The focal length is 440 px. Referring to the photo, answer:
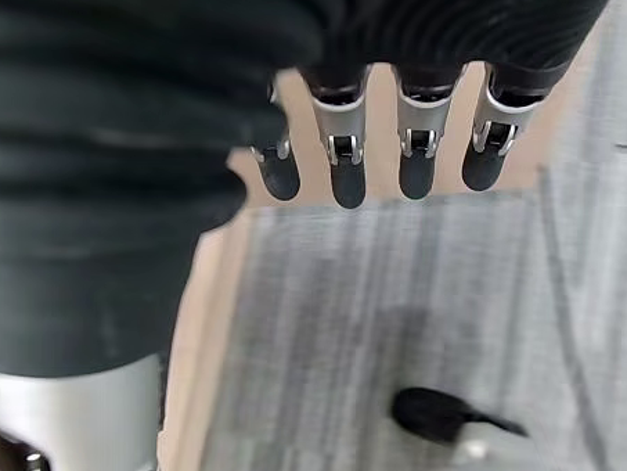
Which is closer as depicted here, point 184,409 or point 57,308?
point 57,308

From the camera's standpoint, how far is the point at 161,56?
0.047m

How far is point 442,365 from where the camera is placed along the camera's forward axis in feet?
1.926

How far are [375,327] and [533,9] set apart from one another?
23.03 inches

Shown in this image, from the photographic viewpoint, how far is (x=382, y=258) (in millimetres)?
654

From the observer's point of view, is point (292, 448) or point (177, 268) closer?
point (177, 268)

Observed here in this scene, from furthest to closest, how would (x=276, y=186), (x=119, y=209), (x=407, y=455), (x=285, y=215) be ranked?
(x=285, y=215) → (x=407, y=455) → (x=276, y=186) → (x=119, y=209)

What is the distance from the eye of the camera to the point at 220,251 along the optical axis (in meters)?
0.669

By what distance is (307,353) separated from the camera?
2.122 ft

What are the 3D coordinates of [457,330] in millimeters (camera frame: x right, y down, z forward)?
(205, 134, 594)

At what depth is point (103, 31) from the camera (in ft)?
0.141

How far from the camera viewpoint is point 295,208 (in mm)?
719

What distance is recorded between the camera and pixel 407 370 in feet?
1.962

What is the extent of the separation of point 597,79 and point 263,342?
623 mm

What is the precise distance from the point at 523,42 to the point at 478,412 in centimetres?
57.9

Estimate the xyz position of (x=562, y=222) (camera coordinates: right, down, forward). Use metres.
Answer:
(0.347, -0.018, 0.596)

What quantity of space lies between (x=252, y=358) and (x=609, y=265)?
0.527 meters

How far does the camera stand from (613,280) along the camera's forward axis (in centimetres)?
55.8

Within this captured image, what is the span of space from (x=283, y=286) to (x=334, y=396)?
7.49 inches

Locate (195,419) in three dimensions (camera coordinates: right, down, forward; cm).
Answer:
(-17.4, 27.1, 62.2)

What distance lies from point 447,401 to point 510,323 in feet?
0.451

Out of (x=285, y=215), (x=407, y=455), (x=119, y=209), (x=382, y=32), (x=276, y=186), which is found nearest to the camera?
(x=119, y=209)

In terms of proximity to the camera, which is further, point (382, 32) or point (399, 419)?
point (399, 419)
